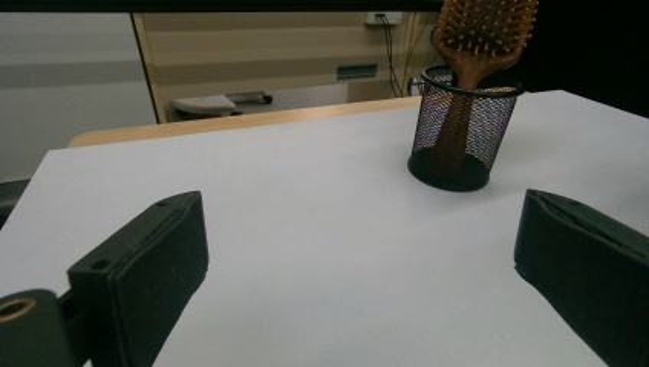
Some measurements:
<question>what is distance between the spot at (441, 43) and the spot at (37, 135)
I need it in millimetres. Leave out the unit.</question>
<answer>1427</answer>
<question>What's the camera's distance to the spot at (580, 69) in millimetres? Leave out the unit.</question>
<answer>984</answer>
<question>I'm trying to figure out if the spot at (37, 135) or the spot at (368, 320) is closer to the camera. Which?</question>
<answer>spot at (368, 320)</answer>
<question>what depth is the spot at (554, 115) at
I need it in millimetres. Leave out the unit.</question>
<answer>506</answer>
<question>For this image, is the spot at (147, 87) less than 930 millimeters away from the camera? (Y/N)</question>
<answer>N</answer>
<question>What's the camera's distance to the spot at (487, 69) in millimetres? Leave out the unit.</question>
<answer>316</answer>
